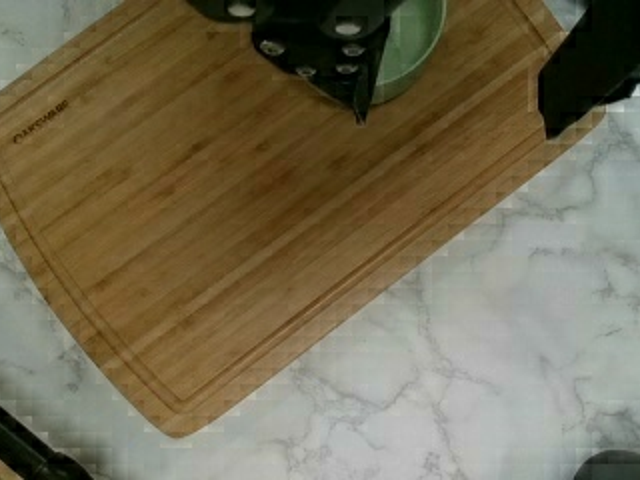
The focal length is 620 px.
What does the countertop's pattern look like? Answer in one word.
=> Marble
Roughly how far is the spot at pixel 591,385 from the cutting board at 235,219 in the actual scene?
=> Roughly 285 mm.
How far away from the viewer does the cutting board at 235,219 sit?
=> It's about 454 mm away.
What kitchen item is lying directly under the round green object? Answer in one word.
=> Board
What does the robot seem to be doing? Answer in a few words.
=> Handling a green dish
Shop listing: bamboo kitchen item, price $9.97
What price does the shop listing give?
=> The listing gives a price of $9.97.
